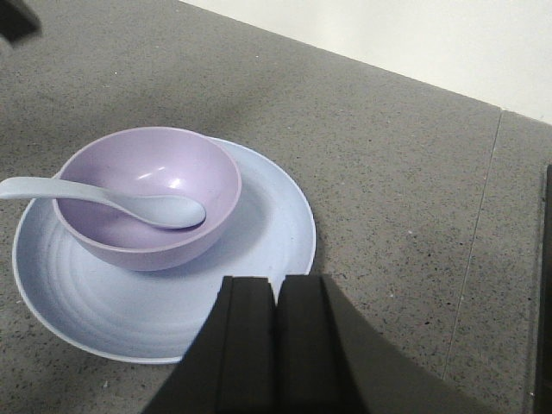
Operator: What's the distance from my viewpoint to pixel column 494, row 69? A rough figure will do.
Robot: 56 centimeters.
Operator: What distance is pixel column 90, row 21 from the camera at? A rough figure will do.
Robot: 63 centimeters.
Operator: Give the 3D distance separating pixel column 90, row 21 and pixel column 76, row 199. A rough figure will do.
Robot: 42 centimeters.
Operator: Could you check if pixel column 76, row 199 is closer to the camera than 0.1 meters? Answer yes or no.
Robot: No.
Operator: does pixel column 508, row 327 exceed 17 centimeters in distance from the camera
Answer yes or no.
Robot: Yes.
